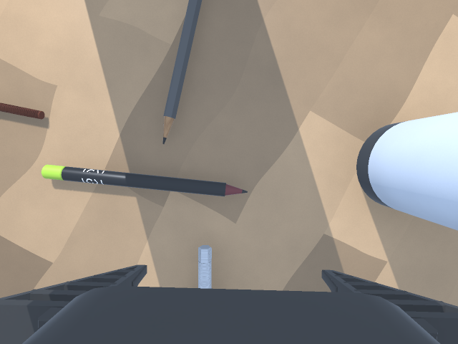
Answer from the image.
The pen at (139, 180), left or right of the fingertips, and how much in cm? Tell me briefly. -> Best guess: 6.7 cm left.
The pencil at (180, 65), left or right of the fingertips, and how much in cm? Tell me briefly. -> Best guess: 3.7 cm left.
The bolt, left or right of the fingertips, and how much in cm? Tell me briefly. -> Best guess: 14.7 cm left.
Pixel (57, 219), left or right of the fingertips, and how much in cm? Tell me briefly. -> Best guess: 13.3 cm left.
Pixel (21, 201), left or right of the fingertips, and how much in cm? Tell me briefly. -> Best guess: 15.9 cm left.
